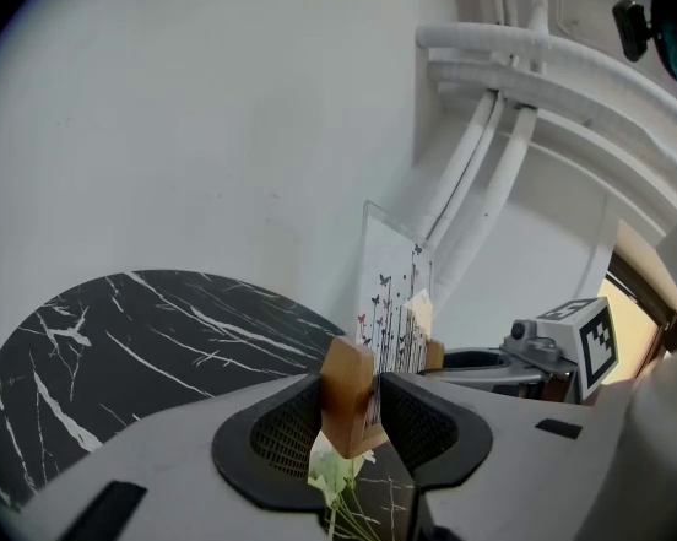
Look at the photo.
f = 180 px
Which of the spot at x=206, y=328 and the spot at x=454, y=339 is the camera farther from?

the spot at x=454, y=339

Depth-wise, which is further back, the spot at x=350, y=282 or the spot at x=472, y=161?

the spot at x=350, y=282

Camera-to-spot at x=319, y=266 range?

about 82.8 centimeters

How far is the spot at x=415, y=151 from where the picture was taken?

about 89.6 centimeters

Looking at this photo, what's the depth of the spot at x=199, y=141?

about 32.9 centimeters

